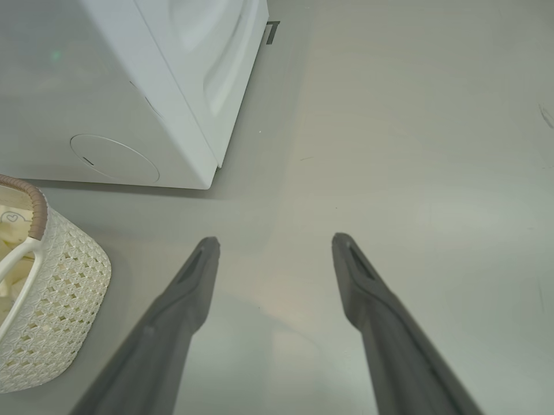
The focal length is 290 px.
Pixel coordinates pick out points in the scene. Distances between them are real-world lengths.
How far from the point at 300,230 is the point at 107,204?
30.4 cm

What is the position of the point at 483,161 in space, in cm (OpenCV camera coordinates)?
(28.7, -6.4, 38.9)

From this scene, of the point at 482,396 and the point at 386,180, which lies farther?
the point at 386,180

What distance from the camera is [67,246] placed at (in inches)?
11.82

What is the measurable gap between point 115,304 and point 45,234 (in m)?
0.144

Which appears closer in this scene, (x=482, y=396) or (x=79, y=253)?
(x=482, y=396)

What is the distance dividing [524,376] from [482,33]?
0.565m

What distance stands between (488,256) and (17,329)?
1.619ft

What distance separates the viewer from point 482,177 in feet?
1.242

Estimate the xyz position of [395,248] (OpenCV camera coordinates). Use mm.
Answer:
(145, 50, 348)

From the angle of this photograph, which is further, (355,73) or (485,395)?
(355,73)

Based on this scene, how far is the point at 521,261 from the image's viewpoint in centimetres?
32.3

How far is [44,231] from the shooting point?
0.869 feet

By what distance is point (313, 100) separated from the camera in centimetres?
49.0

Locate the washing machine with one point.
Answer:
(150, 114)

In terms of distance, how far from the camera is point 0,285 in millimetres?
244

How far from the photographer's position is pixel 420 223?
0.360 metres

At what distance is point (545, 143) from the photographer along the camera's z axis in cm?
38.9
